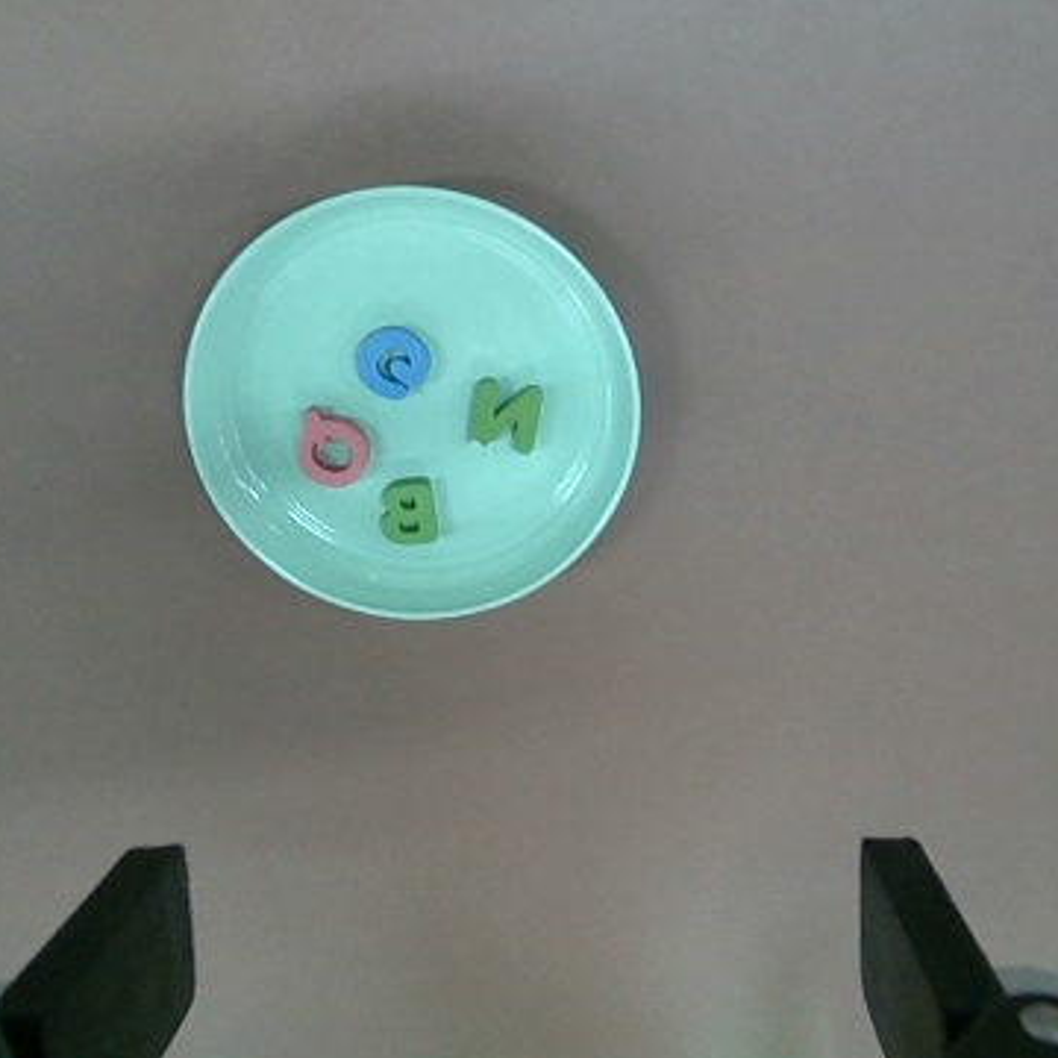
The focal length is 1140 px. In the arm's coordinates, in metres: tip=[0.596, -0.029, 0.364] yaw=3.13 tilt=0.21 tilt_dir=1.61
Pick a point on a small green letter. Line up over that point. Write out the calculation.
Small green letter: pixel (498, 415)
Spot straight below the gripper: (557, 319)
Gap right in the image: about -0.027 m
Gap up in the image: about -0.043 m
Image right, in the arm's axes = (cos(yaw), sin(yaw)) = (cos(3.13), sin(3.13)) = (-1.000, 0.012)
Image up, in the arm's axes = (-sin(yaw), cos(yaw)) = (-0.012, -1.000)
Move = gap right * image right + gap up * image up = -0.027 * (-1.000, 0.012) + (-0.043) * (-0.012, -1.000) = (0.028, 0.043) m
Goal = tip + move = (0.596, -0.029) + (0.028, 0.043) = (0.624, 0.014) m
Length of the move = sqrt(0.028^2 + 0.043^2) = 0.051 m
Lined up to begin with (within 0.02 m)? 0.051 >= 0.02, so no
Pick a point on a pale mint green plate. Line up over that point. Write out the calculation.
Pale mint green plate: pixel (506, 310)
Spot straight below the gripper: (557, 319)
Gap right in the image: about -0.022 m
Gap up in the image: about 0.005 m
Image right, in the arm's axes = (cos(yaw), sin(yaw)) = (cos(3.13), sin(3.13)) = (-1.000, 0.012)
Image up, in the arm's axes = (-sin(yaw), cos(yaw)) = (-0.012, -1.000)
Move = gap right * image right + gap up * image up = -0.022 * (-1.000, 0.012) + 0.005 * (-0.012, -1.000) = (0.022, -0.005) m
Goal = tip + move = (0.596, -0.029) + (0.022, -0.005) = (0.618, -0.034) m
Length of the move = sqrt(0.022^2 + (-0.005)^2) = 0.023 m
Lined up to begin with (within 0.02 m)? 0.023 >= 0.02, so no
